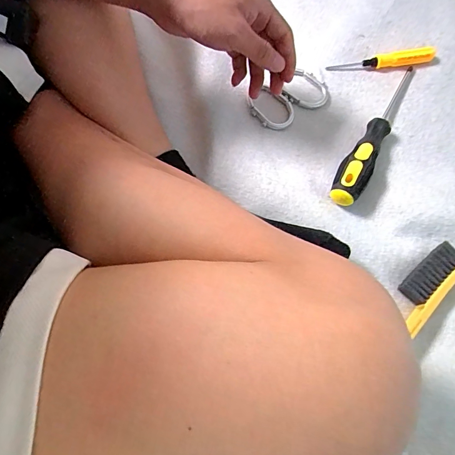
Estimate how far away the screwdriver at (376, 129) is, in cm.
39.4
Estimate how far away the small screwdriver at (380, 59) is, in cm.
43.6
